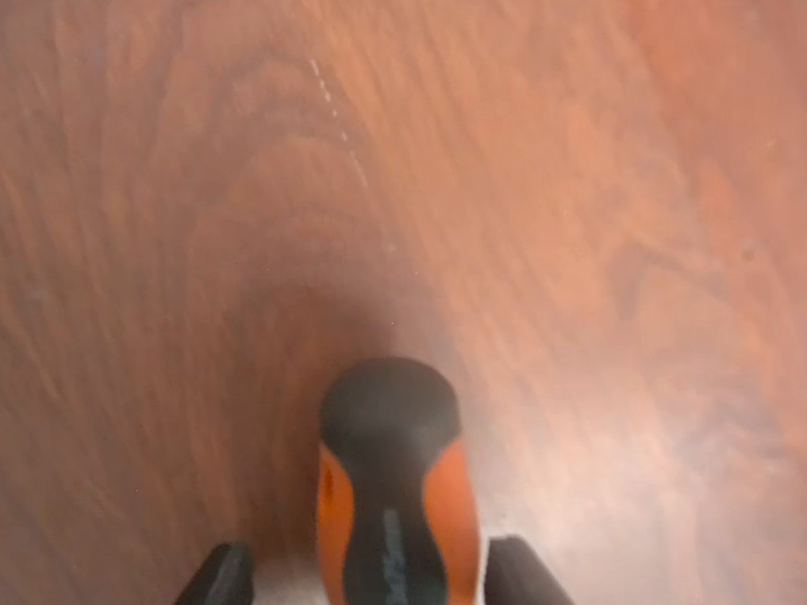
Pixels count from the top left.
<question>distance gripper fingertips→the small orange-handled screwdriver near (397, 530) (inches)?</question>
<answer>0.7 in</answer>
